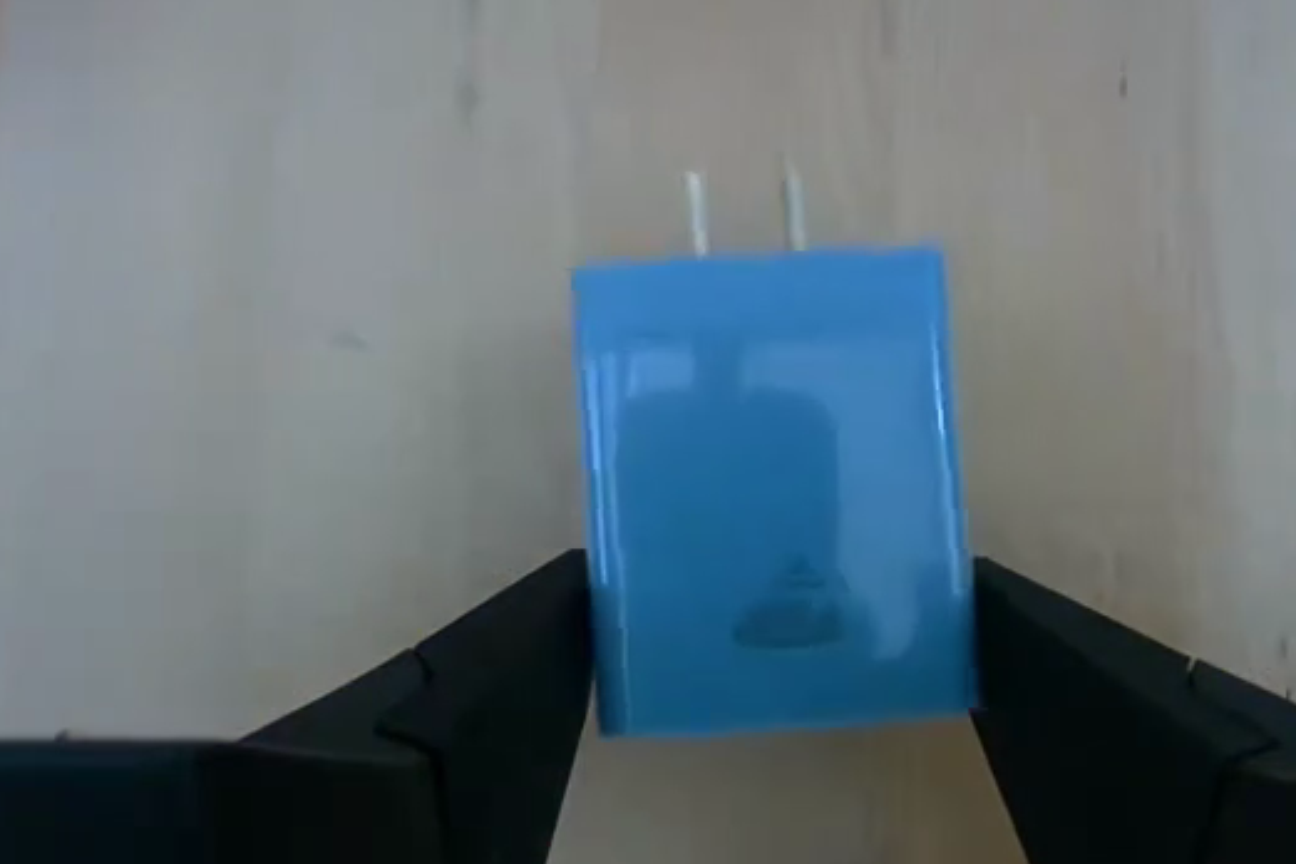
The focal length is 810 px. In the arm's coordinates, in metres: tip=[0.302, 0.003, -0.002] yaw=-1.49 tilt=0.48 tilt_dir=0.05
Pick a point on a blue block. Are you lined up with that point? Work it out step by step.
Blue block: at (780, 562)
Where the gripper would land: (772, 587)
Offset right in the picture ≈ -0.001 m
Offset up in the picture ≈ 0.003 m
Picture right, in the arm's axes = (cos(yaw), sin(yaw)) = (cos(-1.49), sin(-1.49)) = (0.081, -0.997)
Picture up, in the arm's axes = (-sin(yaw), cos(yaw)) = (0.997, 0.081)
Move = offset right × picture right + offset up × picture up = -0.001 × (0.081, -0.997) + 0.003 × (0.997, 0.081) = (0.003, 0.001) m
Goal = tip + move = (0.302, 0.003) + (0.003, 0.001) = (0.305, 0.004) m
Distance to move = √(0.003² + 0.001²) = 0.003 m
Lined up (within 0.02 m)? 0.003 < 0.02, so yes
